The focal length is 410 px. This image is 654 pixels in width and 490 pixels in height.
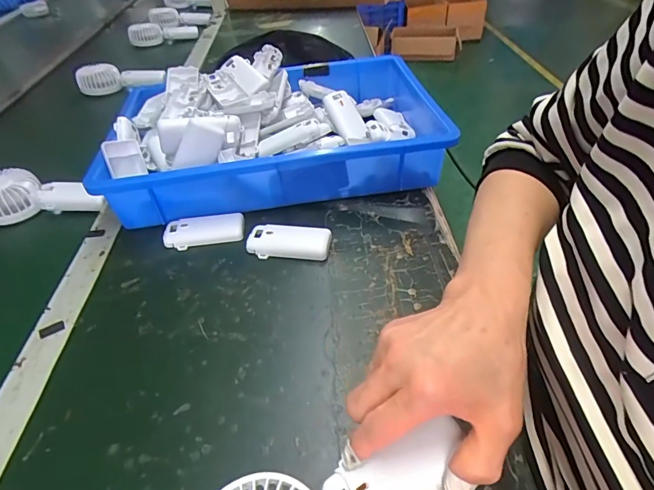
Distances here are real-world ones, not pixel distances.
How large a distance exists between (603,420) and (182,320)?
34.4 cm

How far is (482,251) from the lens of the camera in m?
0.278

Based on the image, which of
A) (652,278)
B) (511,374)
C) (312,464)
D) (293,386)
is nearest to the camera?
(652,278)

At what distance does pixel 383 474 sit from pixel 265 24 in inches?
49.10

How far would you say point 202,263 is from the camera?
1.516ft

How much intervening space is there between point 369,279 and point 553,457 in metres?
0.216

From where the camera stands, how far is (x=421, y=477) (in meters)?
0.234

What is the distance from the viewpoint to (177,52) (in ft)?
4.795

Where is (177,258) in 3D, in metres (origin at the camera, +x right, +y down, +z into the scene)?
(-0.172, 0.016, 0.474)

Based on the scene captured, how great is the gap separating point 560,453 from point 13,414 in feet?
1.364

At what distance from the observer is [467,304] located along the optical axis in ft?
0.812

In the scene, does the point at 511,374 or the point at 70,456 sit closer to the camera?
the point at 511,374

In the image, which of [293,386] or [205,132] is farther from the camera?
[205,132]

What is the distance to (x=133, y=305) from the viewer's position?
0.425 m

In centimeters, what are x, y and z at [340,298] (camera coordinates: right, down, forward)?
(1.4, 5.4, 40.9)

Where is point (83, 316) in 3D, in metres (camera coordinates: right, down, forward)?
(-0.248, 0.073, 0.418)

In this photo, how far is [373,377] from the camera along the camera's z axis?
239 mm

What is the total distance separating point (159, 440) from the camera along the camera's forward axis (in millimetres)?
316

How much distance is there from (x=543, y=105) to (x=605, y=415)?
0.770 feet

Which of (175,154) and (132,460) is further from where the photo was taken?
(175,154)

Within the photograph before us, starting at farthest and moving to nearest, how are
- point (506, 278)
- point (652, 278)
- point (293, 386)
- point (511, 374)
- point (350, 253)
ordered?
point (350, 253)
point (293, 386)
point (506, 278)
point (511, 374)
point (652, 278)

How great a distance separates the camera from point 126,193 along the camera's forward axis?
1.526 ft

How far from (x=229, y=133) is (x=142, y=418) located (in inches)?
12.93
